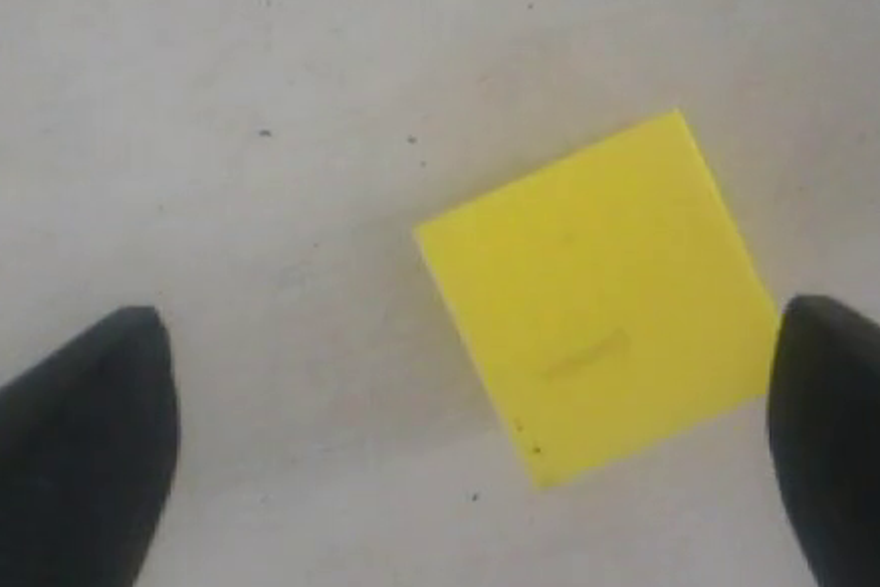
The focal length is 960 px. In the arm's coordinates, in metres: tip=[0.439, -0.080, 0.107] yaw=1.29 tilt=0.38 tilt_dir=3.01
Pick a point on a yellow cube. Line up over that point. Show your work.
Yellow cube: pixel (611, 308)
Spot straight below the gripper: (472, 336)
Offset right in the picture ≈ 0.028 m
Offset up in the picture ≈ 0.007 m
Picture right, in the arm's axes = (cos(yaw), sin(yaw)) = (cos(1.29), sin(1.29)) = (0.277, 0.961)
Picture up, in the arm's axes = (-sin(yaw), cos(yaw)) = (-0.961, 0.277)
Move = offset right × picture right + offset up × picture up = 0.028 × (0.277, 0.961) + 0.007 × (-0.961, 0.277) = (0.001, 0.029) m
New position = tip + move = (0.439, -0.080) + (0.001, 0.029) = (0.440, -0.051) m
Distance to move = √(0.001² + 0.029²) = 0.029 m
Lined up before the move (within 0.02 m)? 0.029 ≥ 0.02, so no
